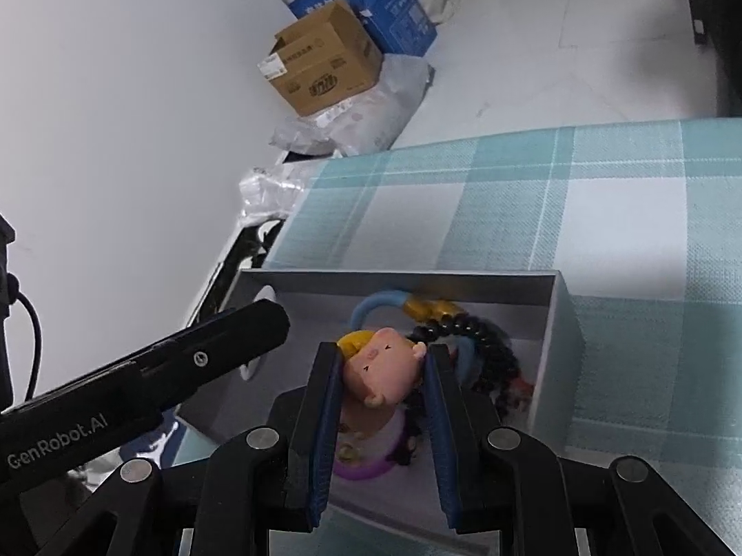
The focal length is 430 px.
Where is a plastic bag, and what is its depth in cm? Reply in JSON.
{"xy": [367, 121], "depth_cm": 103.1}
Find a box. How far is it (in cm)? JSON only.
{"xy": [322, 59], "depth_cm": 101.6}
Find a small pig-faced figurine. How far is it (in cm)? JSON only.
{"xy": [382, 364], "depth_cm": 11.1}
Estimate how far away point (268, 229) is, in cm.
107.9
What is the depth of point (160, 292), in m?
0.97
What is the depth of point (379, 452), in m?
0.18
